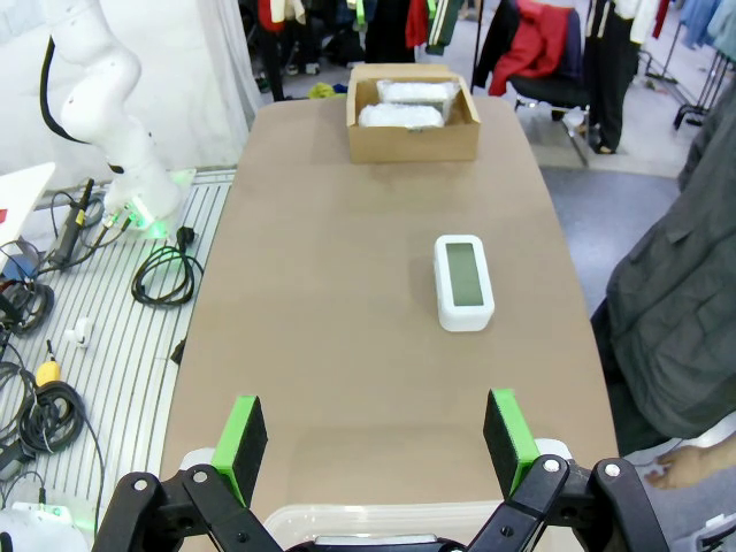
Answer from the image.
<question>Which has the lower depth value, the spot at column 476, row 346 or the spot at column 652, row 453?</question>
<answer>spot at column 476, row 346</answer>
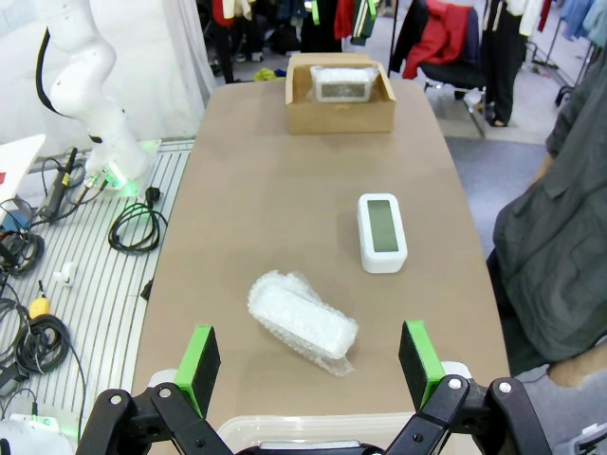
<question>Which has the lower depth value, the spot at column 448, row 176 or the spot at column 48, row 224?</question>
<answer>spot at column 448, row 176</answer>
